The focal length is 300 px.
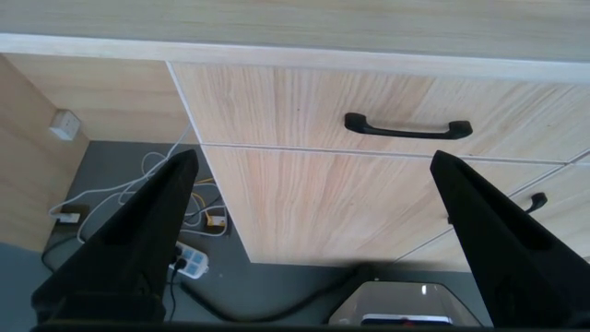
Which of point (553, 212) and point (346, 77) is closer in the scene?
point (346, 77)

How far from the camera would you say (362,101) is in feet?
0.925

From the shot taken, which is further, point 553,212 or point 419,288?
point 419,288

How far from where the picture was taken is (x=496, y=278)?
0.090m

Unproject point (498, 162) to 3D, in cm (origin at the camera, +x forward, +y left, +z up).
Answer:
(37.6, -24.6, 0.9)

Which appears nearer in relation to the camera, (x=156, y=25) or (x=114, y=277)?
(x=114, y=277)

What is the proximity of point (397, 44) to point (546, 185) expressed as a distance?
35.0 centimetres

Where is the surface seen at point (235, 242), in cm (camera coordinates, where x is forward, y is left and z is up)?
(102.2, 20.1, -23.9)

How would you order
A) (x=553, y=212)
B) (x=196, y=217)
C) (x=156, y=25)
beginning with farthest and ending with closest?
(x=196, y=217) > (x=553, y=212) > (x=156, y=25)

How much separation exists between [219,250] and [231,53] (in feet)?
2.857

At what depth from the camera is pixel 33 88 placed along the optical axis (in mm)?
882

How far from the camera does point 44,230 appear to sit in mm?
963

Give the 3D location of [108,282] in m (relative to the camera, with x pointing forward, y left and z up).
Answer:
(0.070, 0.043, -0.026)

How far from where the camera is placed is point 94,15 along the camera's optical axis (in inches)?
9.20

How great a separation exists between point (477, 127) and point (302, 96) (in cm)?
18.4

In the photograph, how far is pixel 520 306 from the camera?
0.080 meters

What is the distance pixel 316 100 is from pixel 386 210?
0.314 meters

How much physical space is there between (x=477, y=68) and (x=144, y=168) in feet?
3.576

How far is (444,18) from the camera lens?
252 millimetres

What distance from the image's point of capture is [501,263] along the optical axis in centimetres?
8.7

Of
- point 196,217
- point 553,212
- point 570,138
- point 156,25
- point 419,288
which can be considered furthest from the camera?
point 196,217

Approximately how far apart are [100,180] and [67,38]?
3.232 ft

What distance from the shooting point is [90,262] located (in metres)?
0.074
